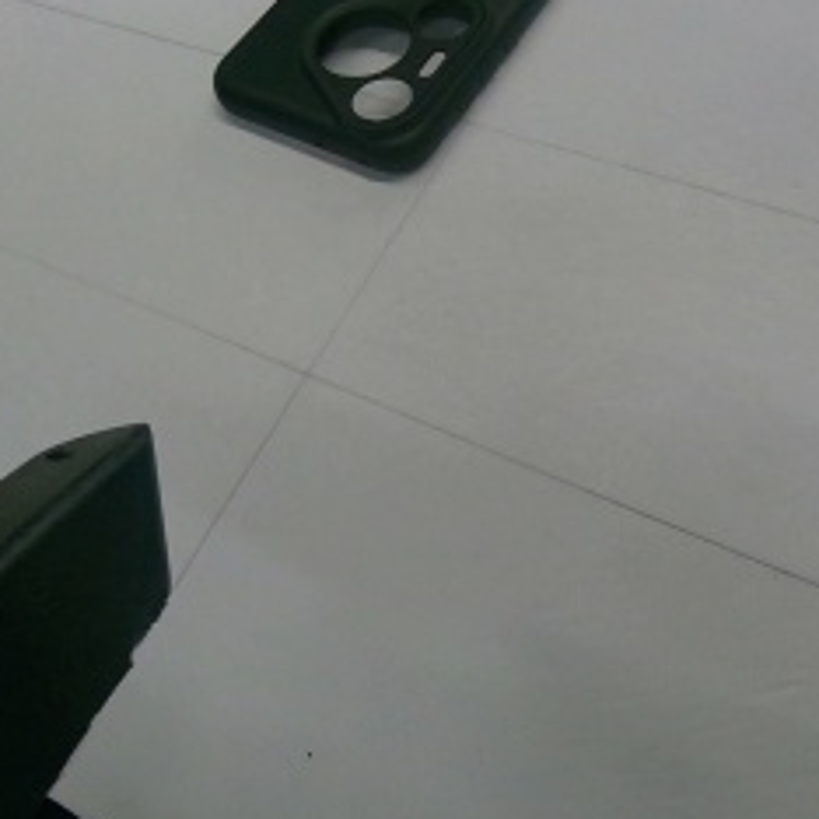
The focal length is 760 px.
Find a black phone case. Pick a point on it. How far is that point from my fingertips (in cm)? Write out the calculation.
Where the fingertips would meet: pixel (523, 470), depth ≈ 11.2 cm
Black phone case: pixel (278, 89), depth ≈ 22.8 cm
Forward = object depth - fingertip depth = 22.8 - 11.2 = 11.6 cm
Right of the fingertips ≈ -6.5 cm
Down from the fingertips ≈ -10.6 cm
Total distance = √(forward² + right² + down²) = √(11.6² + (-6.5)² + (-10.6)²) = 17.0 cm
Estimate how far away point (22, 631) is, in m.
0.066
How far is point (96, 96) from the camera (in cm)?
25.1
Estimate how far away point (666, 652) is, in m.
0.159
